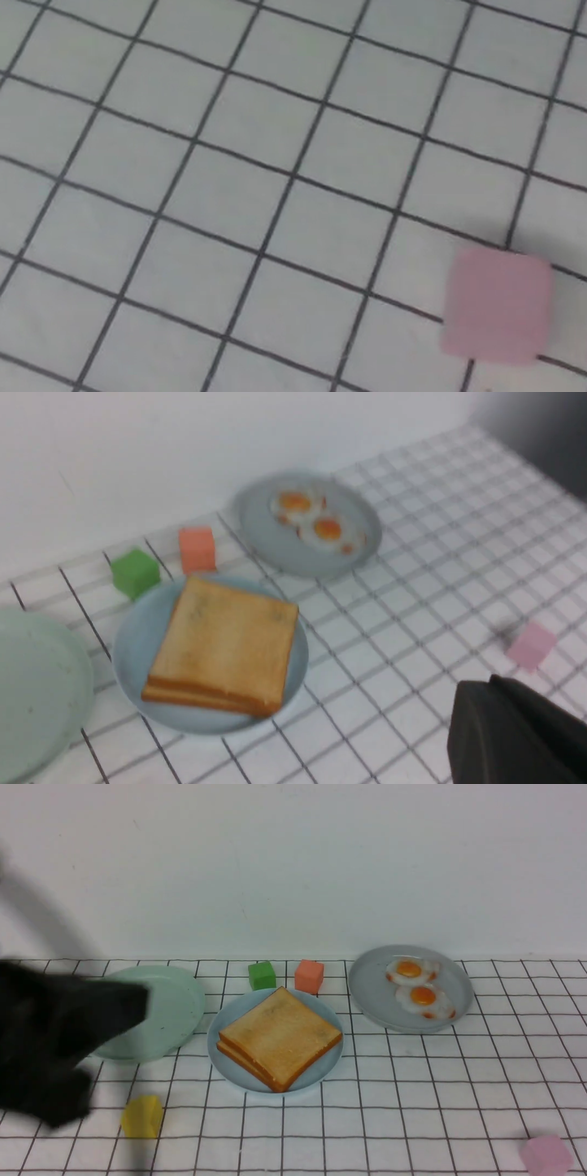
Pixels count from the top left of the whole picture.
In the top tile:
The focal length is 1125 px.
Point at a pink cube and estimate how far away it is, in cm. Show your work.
Position in the image: (495, 304)
Opposite edges: (489, 362), (506, 251)
Apparent size = √((506 - 489)² + (362 - 251)²) = 112 px
Physical size ≈ 4.6 cm
Depth = focal length · physical size / apparent size = 1125 · 4.6 / 112 = 46.2 cm
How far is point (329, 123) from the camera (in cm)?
51.6
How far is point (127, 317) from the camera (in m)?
0.472
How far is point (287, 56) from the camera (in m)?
0.535
